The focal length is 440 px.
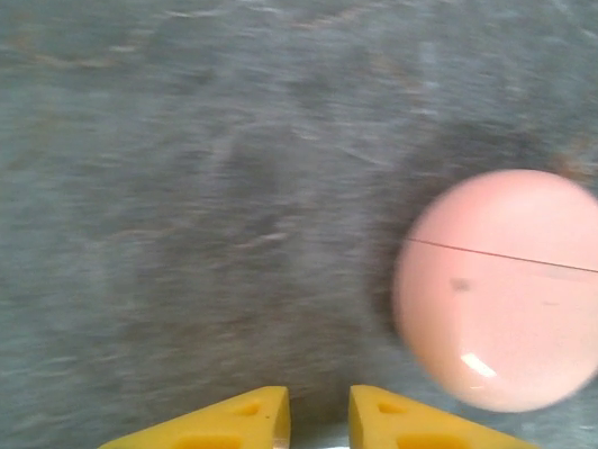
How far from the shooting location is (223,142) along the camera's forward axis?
0.088m

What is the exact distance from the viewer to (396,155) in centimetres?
9.6

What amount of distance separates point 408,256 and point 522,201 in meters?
0.024

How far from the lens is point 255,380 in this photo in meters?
0.091

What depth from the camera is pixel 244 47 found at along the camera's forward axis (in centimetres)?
8.8

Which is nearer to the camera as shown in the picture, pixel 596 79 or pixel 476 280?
pixel 476 280

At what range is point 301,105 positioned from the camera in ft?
0.298

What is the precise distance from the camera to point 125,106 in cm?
8.4

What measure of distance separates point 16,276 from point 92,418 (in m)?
0.031

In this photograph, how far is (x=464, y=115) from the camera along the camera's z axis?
3.88 inches

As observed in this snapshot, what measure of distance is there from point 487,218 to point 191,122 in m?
0.059

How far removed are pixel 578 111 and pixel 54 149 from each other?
115 millimetres

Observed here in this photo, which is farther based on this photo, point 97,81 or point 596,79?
point 596,79

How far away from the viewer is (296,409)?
3.69 inches

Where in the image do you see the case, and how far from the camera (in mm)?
(514, 290), 82 mm

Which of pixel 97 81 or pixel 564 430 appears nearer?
pixel 97 81

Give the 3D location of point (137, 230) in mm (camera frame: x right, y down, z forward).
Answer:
(-31, 1, 86)

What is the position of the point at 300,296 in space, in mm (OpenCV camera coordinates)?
(0, 15, 93)
